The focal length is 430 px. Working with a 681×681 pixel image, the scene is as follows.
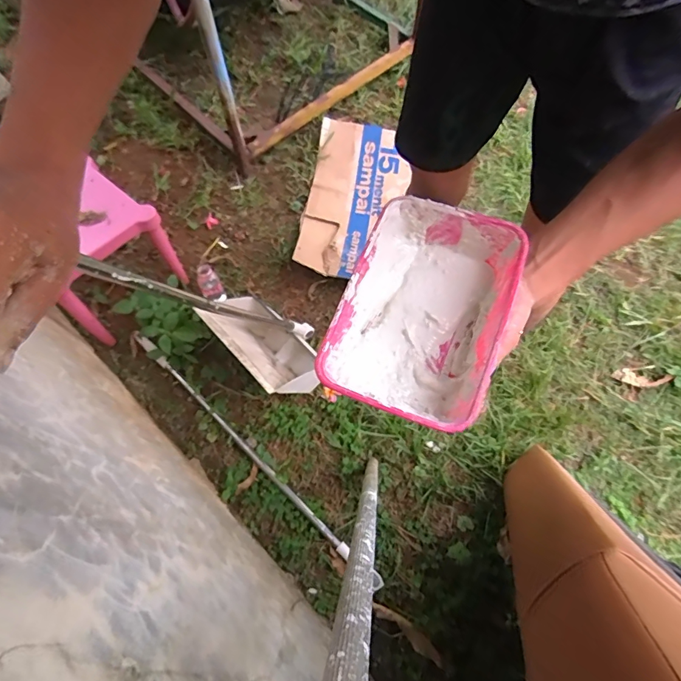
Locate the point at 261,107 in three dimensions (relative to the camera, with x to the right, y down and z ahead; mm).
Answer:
(-253, -744, 1388)

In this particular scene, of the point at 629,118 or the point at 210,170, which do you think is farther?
the point at 210,170

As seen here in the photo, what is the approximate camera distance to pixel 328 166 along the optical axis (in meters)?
1.278

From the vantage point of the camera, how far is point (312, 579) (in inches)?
33.28

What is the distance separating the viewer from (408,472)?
36.96 inches

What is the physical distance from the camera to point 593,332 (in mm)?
1050

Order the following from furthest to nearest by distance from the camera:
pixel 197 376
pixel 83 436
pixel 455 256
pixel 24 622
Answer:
1. pixel 197 376
2. pixel 83 436
3. pixel 455 256
4. pixel 24 622

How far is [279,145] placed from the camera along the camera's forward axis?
4.331 feet

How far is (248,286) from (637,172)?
0.920 m

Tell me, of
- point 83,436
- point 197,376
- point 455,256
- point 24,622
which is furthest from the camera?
point 197,376

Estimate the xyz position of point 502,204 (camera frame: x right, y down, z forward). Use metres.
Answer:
(0.457, -0.383, 1.226)

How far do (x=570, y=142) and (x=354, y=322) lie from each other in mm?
368

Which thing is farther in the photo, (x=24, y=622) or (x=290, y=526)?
(x=290, y=526)

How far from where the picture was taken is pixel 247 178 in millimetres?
1275

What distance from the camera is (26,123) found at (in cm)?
27.6

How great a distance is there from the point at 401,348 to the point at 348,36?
1.503 m

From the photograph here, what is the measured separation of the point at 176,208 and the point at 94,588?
1.133m

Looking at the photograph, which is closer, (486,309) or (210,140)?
(486,309)

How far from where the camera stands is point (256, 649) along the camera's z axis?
1.480ft

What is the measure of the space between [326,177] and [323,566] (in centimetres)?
101.3

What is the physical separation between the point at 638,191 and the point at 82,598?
0.498m

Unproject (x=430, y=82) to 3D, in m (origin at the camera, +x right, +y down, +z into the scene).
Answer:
(0.119, -0.341, 0.574)

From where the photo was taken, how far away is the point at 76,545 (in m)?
0.317
